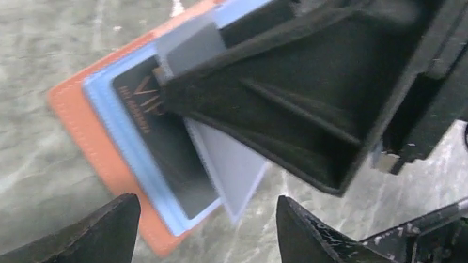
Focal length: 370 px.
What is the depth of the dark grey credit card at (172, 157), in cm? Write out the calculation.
True size ≈ 8.9 cm
Endpoints: (132, 68), (198, 213)
Size in the image = √((198 − 132)² + (213 − 68)²) = 159 px
Distance = focal length × true size / size in the image = 370 × 8.9 / 159 = 20.7 cm
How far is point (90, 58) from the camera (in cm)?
16.7
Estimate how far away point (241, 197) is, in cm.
18.9
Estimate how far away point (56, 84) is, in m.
0.16
